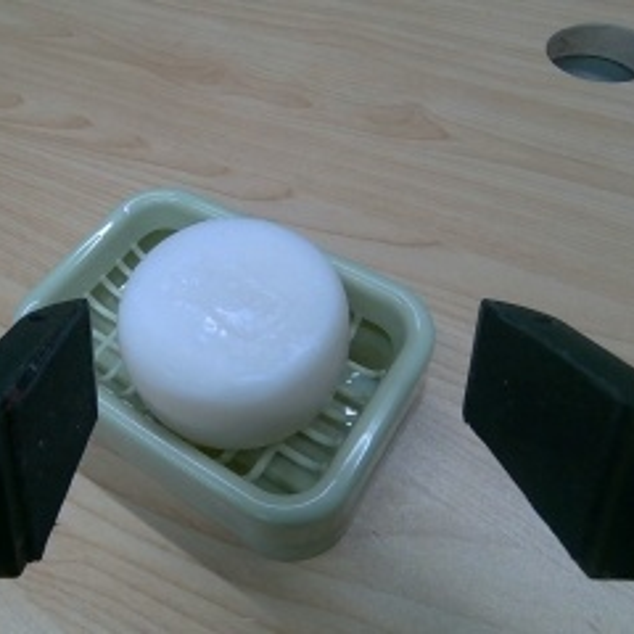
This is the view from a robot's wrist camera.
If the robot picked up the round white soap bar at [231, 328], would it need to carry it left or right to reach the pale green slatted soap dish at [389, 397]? Right.
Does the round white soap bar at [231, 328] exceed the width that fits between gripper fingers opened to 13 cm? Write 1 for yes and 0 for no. 0
